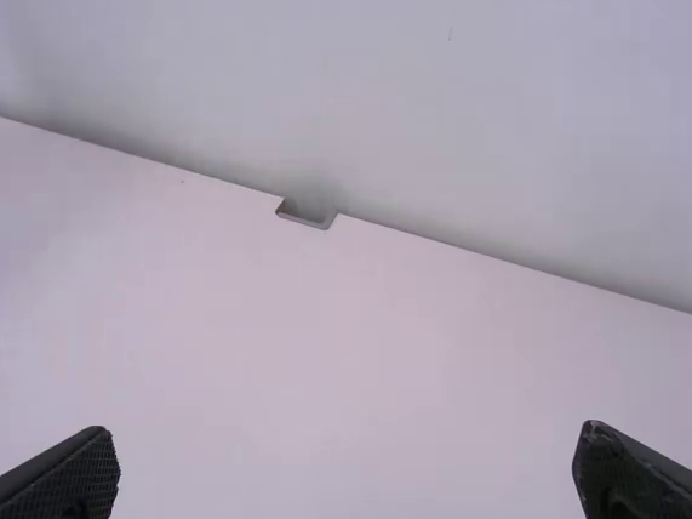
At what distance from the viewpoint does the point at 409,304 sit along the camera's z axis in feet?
1.47

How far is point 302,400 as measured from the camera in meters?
0.38

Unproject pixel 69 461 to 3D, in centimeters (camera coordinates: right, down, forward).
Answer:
(-4.7, 3.4, 7.8)

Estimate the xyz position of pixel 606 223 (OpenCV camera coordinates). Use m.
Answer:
(0.243, -0.033, 0.445)

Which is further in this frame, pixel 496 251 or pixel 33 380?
pixel 496 251

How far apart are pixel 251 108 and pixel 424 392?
336 millimetres

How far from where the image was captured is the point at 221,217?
20.45 inches

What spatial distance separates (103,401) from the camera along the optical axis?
0.37 m

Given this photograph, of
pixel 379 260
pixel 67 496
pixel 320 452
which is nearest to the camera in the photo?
pixel 67 496

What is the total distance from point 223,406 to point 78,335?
0.500 feet

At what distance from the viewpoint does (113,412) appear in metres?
0.36

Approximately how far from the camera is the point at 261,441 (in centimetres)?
35.3

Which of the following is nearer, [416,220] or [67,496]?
[67,496]

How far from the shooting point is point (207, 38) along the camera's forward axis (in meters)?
0.47

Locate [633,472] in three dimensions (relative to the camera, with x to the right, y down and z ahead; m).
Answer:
(0.046, 0.034, 0.075)

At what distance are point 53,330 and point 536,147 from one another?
454 millimetres

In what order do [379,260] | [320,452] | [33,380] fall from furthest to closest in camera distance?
[379,260] > [33,380] > [320,452]

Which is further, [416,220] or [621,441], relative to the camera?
[416,220]

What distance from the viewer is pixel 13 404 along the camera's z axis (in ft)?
1.20

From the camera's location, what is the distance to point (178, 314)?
43.0 cm

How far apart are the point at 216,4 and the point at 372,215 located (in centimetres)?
25.9

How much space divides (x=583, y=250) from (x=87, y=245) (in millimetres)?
501

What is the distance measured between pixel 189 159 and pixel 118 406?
13.01 inches
